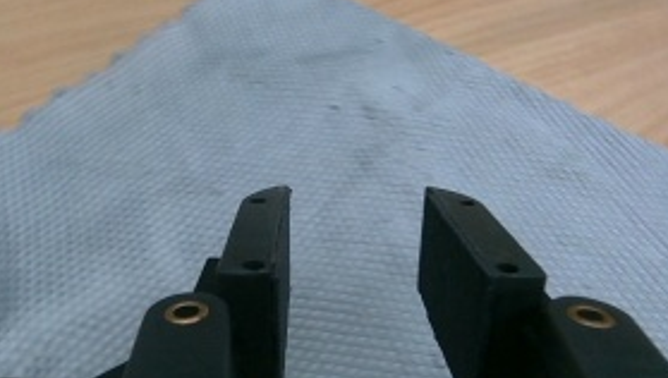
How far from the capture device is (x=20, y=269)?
158mm

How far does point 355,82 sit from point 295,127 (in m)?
0.035

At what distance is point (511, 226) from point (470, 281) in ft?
0.367

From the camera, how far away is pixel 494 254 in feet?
0.254

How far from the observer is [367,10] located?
242 millimetres

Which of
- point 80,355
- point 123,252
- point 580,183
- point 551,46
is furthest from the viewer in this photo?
point 551,46

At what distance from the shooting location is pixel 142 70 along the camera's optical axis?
211 millimetres

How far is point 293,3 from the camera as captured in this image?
0.241 meters

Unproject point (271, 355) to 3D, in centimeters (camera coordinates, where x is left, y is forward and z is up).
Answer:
(1.0, 7.8, -2.5)

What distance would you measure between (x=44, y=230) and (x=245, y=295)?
0.124m

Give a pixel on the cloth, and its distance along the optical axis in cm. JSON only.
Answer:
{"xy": [302, 139], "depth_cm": 19.7}

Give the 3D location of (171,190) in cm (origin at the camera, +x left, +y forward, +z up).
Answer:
(5.8, 18.0, 0.0)

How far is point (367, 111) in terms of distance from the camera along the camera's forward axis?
0.207 metres

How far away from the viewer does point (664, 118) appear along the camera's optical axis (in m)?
0.214

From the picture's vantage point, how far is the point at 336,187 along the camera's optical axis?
0.609 feet

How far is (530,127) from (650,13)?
10.5 centimetres

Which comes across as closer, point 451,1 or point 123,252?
point 123,252

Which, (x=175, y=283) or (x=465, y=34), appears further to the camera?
(x=465, y=34)
